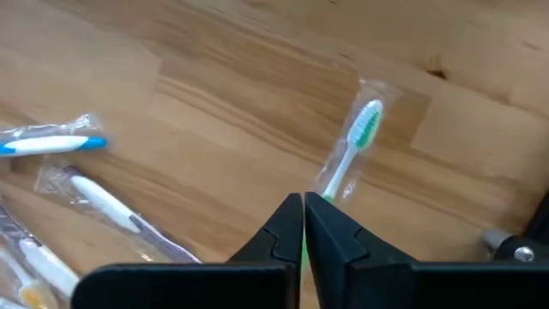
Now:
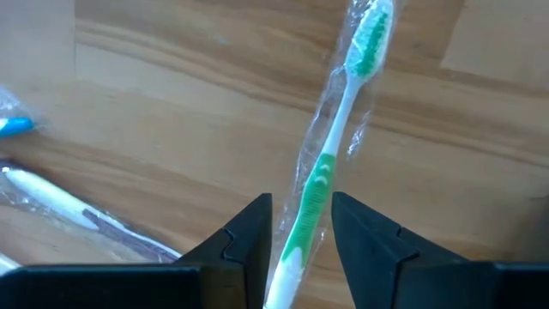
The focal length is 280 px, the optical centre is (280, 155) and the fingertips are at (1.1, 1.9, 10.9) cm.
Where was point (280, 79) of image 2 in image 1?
[302, 139]
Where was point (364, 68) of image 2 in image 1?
[361, 142]
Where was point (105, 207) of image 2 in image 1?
[146, 216]
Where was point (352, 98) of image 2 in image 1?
[350, 160]
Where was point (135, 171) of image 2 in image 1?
[177, 190]
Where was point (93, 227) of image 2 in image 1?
[137, 230]
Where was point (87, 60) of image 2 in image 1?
[158, 103]
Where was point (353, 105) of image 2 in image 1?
[350, 164]
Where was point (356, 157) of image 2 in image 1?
[348, 200]
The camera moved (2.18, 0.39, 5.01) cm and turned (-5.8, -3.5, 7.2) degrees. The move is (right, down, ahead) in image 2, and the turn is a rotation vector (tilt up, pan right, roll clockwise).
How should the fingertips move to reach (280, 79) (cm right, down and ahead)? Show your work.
In image 1: (302, 139)
Lens distortion: small
Without the rotation = (302, 139) rotated by (5.8, 3.5, -7.2) degrees = (316, 106)
Shift in x = 316 − 280 = 36 px
Pixels from centre = 316 − 280 = 36 px
Depth = (focal length × move right − pixels from centre × move ahead) ÷ shift = (280 × 2.18 − 36 × 5.01) ÷ 36 = (610.4 − 180.36) ÷ 36 = 430.04 ÷ 36 = 11.9 cm
Right of the camera = (x − centre x) × depth ÷ focal length = (280 − 280) × 11.9 ÷ 280 = 0.0 cm
Down from the camera = (y − centre y) × depth ÷ focal length = (79 − 155) × 11.9 ÷ 280 = -3.2 cm
Offset = (right, down, depth) − fingertips = (0.0, -3.2, 11.9) − (1.1, 1.9, 10.9) = (-1.1, -5.1, 1.0) cm
If I closed now, would that point be between the fingertips? no
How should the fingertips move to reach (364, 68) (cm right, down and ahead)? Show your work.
In image 1: (361, 142)
Lens distortion: small
Without the rotation = (361, 142) rotated by (5.8, 3.5, -7.2) degrees = (377, 101)
Shift in y = 101 − 68 = 33 px
Pixels from centre = 101 − 155 = -54 px
Depth = (focal length × move down − pixels from centre × move ahead) ÷ shift = (280 × 0.39 − (-54) × 5.01) ÷ 33 = (109.2 − (-270.54)) ÷ 33 = 379.74 ÷ 33 = 11.5 cm
Right of the camera = (x − centre x) × depth ÷ focal length = (364 − 280) × 11.5 ÷ 280 = 3.5 cm
Down from the camera = (y − centre y) × depth ÷ focal length = (68 − 155) × 11.5 ÷ 280 = -3.6 cm
Offset = (right, down, depth) − fingertips = (3.5, -3.6, 11.5) − (1.1, 1.9, 10.9) = (2.4, -5.5, 0.6) cm
If I closed now, would that point be between the fingertips? no
